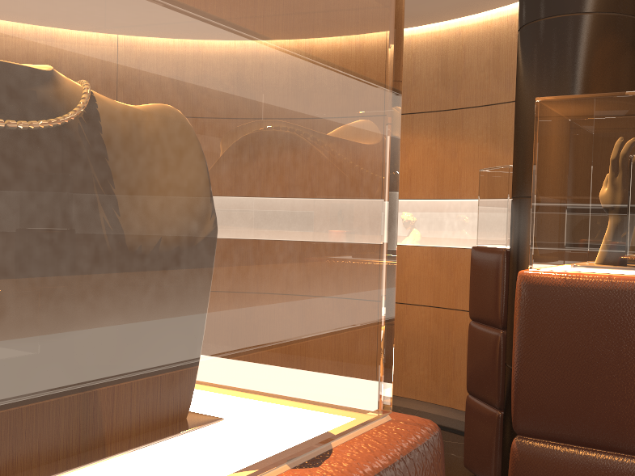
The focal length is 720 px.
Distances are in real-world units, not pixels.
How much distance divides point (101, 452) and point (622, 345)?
6.17 feet

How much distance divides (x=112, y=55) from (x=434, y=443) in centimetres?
29

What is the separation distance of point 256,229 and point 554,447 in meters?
1.93

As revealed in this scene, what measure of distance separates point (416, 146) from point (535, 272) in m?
4.28

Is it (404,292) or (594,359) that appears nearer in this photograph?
(594,359)

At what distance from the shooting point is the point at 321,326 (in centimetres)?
36

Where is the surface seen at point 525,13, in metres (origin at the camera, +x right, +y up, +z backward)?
(1.01, 1.09, -3.45)

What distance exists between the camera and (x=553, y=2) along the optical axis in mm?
3289

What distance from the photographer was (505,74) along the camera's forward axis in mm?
5538

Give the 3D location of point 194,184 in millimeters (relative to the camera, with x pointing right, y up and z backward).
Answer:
(-48, 21, -281)

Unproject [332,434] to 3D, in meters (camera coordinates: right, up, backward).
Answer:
(0.01, -0.10, -0.38)

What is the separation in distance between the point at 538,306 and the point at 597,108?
58 cm

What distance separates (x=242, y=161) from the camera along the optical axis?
0.31 metres

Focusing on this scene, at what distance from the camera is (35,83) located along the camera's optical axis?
22cm

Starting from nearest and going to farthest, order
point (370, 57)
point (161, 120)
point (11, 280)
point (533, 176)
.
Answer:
point (11, 280)
point (161, 120)
point (370, 57)
point (533, 176)

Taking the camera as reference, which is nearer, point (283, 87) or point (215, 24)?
point (215, 24)

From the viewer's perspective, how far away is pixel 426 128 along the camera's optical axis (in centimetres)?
613

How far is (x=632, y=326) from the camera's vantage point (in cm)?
187

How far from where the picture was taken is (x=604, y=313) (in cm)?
191

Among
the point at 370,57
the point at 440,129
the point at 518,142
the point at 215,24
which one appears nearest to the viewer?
the point at 215,24

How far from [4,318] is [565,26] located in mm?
3424

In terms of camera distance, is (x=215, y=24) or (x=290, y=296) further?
(x=290, y=296)

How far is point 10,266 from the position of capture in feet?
0.71
